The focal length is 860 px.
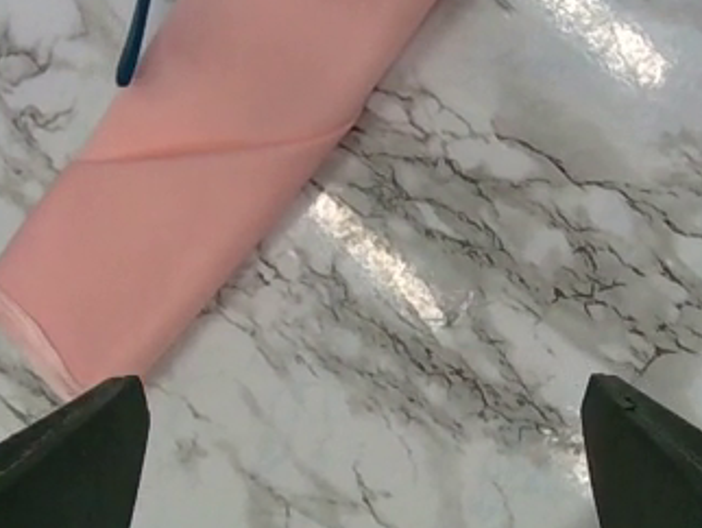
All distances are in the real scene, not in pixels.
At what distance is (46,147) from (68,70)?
1.47 inches

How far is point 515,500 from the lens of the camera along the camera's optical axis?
330 mm

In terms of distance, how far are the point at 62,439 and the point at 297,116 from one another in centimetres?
22.8

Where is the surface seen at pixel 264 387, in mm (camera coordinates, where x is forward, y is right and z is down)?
(372, -37, 53)

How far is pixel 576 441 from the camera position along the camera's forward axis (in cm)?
31.8

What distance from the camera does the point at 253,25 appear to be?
32.8cm

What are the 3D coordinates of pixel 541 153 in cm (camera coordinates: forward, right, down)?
(31.2, 7.0, -4.0)

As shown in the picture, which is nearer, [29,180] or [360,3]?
[360,3]

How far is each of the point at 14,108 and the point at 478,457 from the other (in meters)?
0.269

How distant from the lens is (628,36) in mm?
296

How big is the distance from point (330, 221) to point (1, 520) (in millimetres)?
260

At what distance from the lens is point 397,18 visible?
0.304 m

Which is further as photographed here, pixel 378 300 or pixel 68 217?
pixel 68 217

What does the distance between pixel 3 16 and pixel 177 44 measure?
0.113 m

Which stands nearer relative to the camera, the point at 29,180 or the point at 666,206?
the point at 666,206

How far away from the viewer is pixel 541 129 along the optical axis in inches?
12.27

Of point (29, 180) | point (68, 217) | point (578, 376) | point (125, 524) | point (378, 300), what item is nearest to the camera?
point (125, 524)

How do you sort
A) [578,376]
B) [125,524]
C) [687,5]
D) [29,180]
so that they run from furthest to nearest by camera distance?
[29,180]
[578,376]
[687,5]
[125,524]

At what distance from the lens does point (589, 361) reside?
31.2cm

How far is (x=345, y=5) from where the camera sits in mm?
308

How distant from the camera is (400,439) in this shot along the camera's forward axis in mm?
348

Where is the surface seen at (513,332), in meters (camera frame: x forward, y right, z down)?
(0.323, 0.062, 0.026)
